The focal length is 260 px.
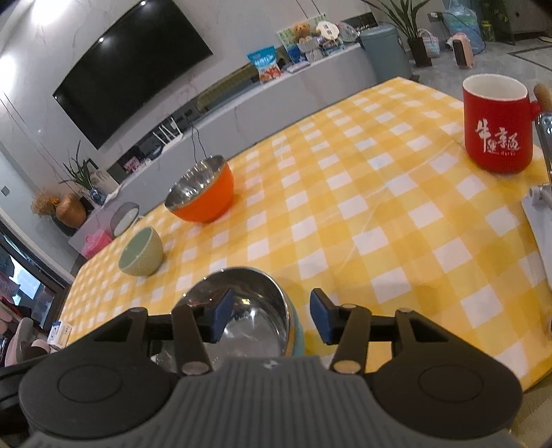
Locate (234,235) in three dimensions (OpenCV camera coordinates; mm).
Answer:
(-52, 5, 352)

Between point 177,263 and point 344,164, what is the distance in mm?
286

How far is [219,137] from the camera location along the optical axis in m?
1.56

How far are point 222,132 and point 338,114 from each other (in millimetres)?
1245

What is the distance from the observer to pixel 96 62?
117.0cm

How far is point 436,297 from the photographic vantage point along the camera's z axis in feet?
0.54

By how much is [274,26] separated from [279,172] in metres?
1.52

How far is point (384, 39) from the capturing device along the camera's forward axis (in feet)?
3.25

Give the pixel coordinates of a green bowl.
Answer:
(140,253)

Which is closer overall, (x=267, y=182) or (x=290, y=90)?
(x=267, y=182)

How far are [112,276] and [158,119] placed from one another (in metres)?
1.54

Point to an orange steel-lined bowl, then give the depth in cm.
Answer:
[204, 193], 34.9 cm

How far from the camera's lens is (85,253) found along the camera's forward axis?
5.905 ft

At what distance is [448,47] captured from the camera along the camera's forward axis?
1.25 m

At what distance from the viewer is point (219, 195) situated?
1.213 feet

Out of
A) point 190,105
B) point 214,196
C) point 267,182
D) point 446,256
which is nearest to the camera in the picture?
point 446,256

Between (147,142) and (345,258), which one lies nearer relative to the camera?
(345,258)

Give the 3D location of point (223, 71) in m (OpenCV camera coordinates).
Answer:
(-0.326, -1.077, 1.482)

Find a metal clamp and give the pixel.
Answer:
[538, 221]

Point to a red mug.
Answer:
[497,124]

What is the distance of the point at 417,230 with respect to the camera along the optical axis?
212 millimetres
